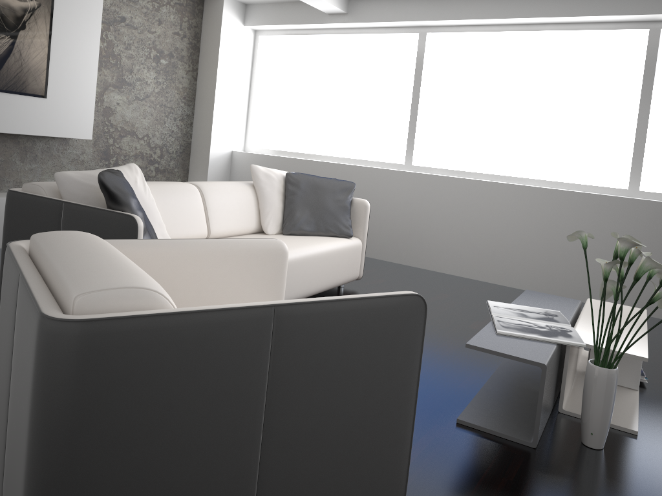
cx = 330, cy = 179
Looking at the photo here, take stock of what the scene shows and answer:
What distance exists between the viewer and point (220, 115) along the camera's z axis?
20.3 feet

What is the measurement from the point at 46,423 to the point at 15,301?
40 cm

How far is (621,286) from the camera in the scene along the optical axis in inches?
82.7

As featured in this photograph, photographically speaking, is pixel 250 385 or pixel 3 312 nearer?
pixel 250 385

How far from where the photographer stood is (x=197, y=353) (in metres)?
1.13

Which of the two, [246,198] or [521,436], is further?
[246,198]

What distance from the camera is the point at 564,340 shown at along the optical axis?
234 centimetres

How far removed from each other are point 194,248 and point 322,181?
7.87 feet

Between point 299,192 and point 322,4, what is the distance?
7.13ft

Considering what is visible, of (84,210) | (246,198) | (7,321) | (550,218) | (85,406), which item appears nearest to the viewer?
(85,406)

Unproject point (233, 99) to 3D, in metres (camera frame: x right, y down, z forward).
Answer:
(-1.09, -0.90, 6.32)

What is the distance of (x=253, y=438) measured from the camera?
1.23m

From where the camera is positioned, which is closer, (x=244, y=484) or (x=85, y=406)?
(x=85, y=406)

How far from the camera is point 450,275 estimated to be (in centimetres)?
504

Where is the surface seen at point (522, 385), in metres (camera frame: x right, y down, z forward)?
(0.88, 0.95, 2.61)

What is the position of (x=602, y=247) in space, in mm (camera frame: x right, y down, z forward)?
(2122, 532, 4453)

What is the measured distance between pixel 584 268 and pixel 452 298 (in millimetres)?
1174

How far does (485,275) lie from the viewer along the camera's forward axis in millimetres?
4924

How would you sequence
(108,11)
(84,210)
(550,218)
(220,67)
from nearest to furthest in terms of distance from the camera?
1. (84,210)
2. (550,218)
3. (108,11)
4. (220,67)

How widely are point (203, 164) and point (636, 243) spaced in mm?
4808

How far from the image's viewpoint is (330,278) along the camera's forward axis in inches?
148

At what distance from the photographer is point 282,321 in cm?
124

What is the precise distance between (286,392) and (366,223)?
9.71 feet
